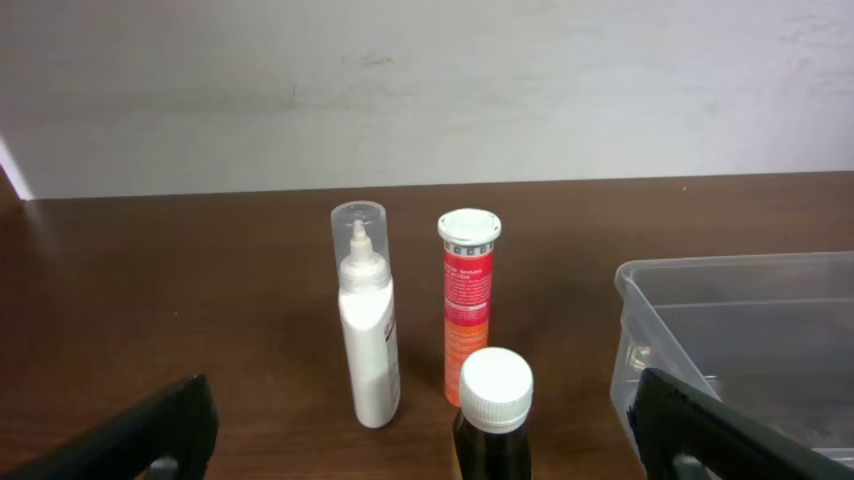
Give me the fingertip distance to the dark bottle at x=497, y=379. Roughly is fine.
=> About 9 cm.
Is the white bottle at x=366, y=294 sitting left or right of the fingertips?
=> Left.
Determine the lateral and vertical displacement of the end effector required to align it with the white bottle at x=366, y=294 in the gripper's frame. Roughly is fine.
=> 3 cm to the left, 6 cm down.
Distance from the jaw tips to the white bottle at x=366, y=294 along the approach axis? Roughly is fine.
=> About 13 cm.
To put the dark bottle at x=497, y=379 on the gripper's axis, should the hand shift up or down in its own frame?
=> Down.
